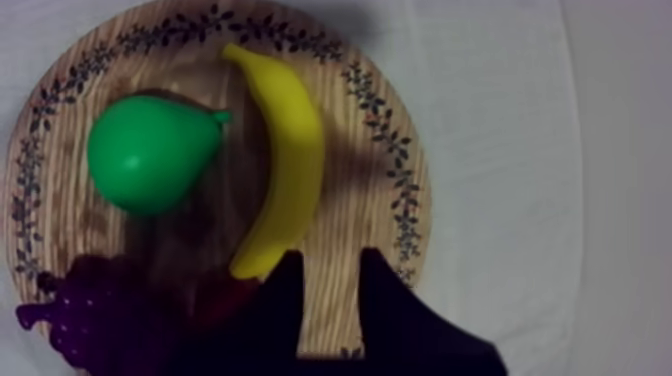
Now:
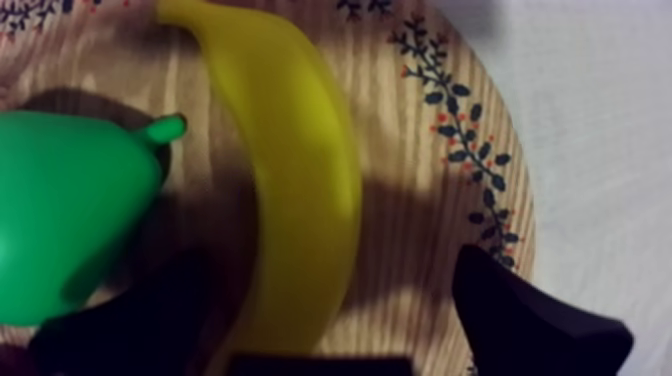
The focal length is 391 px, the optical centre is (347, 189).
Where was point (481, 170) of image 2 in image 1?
[392, 146]
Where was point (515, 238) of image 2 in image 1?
[417, 187]
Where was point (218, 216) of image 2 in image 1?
[245, 166]
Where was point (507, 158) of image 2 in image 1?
[408, 140]
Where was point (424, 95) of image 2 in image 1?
[359, 104]
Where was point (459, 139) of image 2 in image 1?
[379, 129]
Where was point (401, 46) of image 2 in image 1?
[346, 78]
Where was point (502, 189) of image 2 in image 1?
[406, 158]
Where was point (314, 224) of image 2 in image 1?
[302, 160]
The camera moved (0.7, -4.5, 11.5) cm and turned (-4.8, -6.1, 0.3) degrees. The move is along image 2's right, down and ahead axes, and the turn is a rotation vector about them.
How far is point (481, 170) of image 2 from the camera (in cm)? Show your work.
Same point in image 1: (392, 146)
Lens distortion: small
Corrected for the turn = (392, 146) rotated by (4.8, 6.1, -0.3) degrees = (435, 111)
Disparity in y = 111 − 170 = -59 px
Pixels from centre = 111 − 189 = -78 px
Depth = (focal length × move down − pixels from centre × move ahead) / disparity = (391 × (-4.5) − (-78) × 11.5) / (-59) = (-1759.5 − (-897)) / (-59) = -862.5 / (-59) = 14.6 cm
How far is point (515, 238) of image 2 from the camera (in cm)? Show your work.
Same point in image 1: (417, 187)
Lens distortion: too large to triangulate
Estimated depth ≈ 15.7 cm
